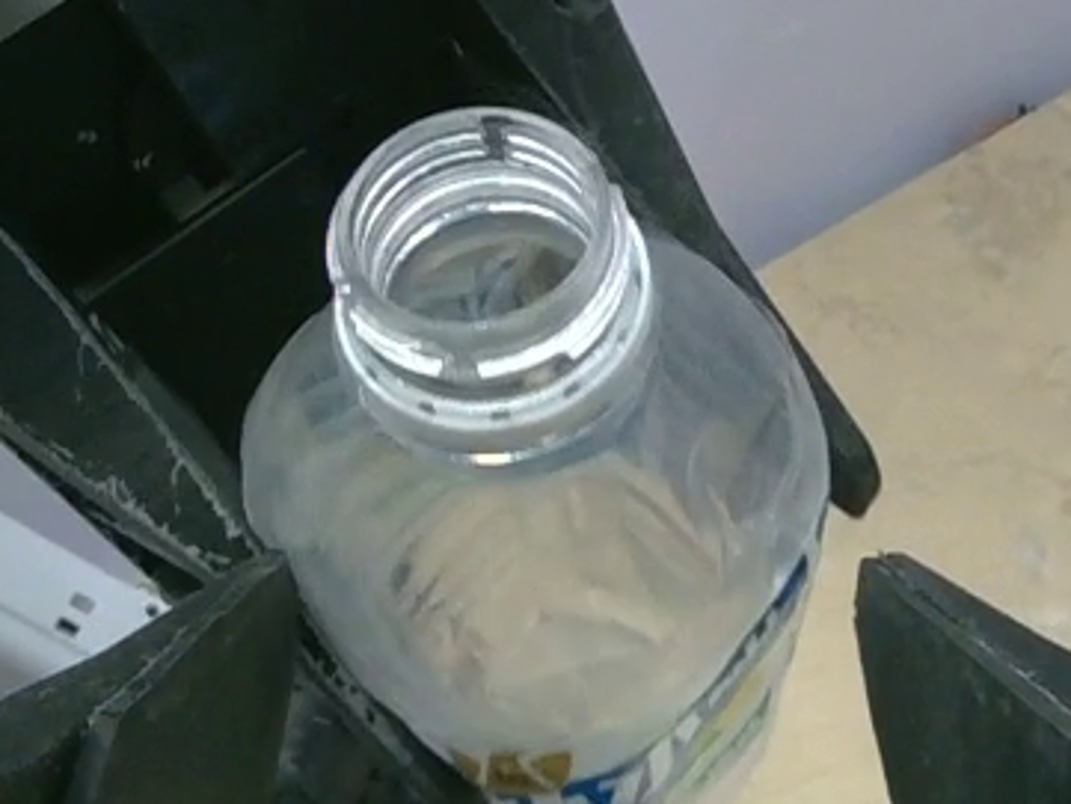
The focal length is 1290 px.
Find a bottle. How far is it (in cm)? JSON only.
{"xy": [535, 452], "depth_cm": 12.4}
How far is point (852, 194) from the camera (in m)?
0.879
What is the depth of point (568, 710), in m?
0.138
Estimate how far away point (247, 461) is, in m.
0.154
